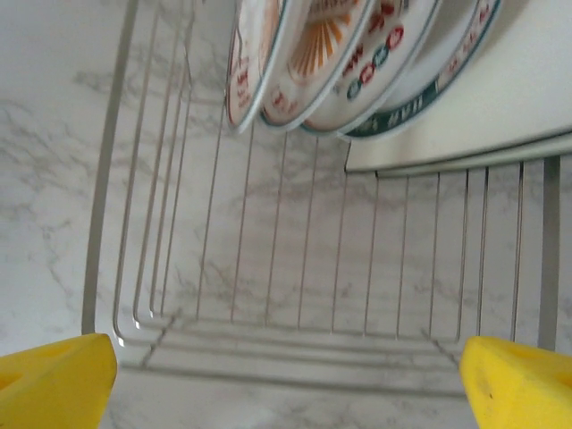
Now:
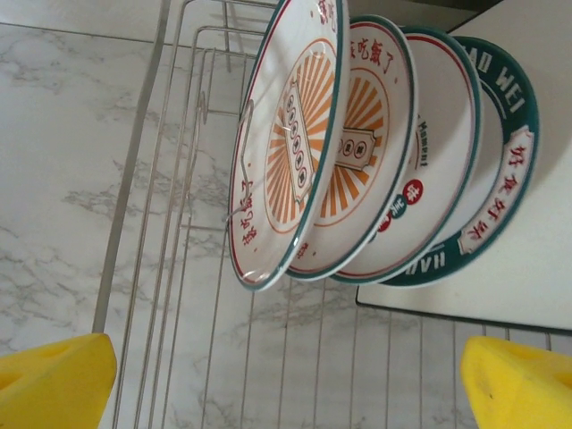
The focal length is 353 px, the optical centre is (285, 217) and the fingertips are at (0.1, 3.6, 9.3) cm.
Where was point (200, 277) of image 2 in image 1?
[199, 154]
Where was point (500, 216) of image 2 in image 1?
[471, 46]
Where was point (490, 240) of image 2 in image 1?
[461, 69]
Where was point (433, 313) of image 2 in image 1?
[416, 163]
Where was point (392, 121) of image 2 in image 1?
out of view
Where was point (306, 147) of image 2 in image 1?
out of view
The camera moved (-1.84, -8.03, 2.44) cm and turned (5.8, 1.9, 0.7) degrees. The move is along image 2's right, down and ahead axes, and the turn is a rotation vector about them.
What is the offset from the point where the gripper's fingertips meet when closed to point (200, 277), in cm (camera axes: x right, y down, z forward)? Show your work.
In image 1: (199, 154)
Lens distortion: small
Without the rotation = (199, 154) rotated by (-5.8, -1.9, -0.7) degrees = (187, 191)
Parallax in y = 191 − 277 = -86 px
Pixels from centre = 191 − 217 = -26 px
Depth = (focal length × move down − pixels from centre × move ahead) ÷ parallax = (353 × (-8.03) − (-26) × 2.44) ÷ (-86) = (-2834.59 − (-63.44)) ÷ (-86) = -2771.15 ÷ (-86) = 32.2 cm
Right of the camera = (x − centre x) × depth ÷ focal length = (200 − 285) × 32.2 ÷ 353 = -7.8 cm
Down from the camera = (y − centre y) × depth ÷ focal length = (277 − 217) × 32.2 ÷ 353 = 5.5 cm
Offset = (right, down, depth) − fingertips = (-7.8, 5.5, 32.2) − (0.1, 3.6, 9.3) = (-7.9, 1.9, 22.9) cm
Would closing now pinch that exact spot? no
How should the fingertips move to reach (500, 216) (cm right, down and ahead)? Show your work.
In image 1: (471, 46)
Lens distortion: small
Without the rotation = (471, 46) rotated by (-5.8, -1.9, -0.7) degrees = (447, 88)
Parallax in y = 88 − 216 = -128 px
Pixels from centre = 88 − 217 = -129 px
Depth = (focal length × move down − pixels from centre × move ahead) ÷ parallax = (353 × (-8.03) − (-129) × 2.44) ÷ (-128) = (-2834.59 − (-314.76)) ÷ (-128) = -2519.83 ÷ (-128) = 19.7 cm
Right of the camera = (x − centre x) × depth ÷ focal length = (500 − 285) × 19.7 ÷ 353 = 12.0 cm
Down from the camera = (y − centre y) × depth ÷ focal length = (216 − 217) × 19.7 ÷ 353 = -0.1 cm
Offset = (right, down, depth) − fingertips = (12.0, -0.1, 19.7) − (0.1, 3.6, 9.3) = (11.9, -3.7, 10.4) cm
Would closing now pinch that exact spot? no
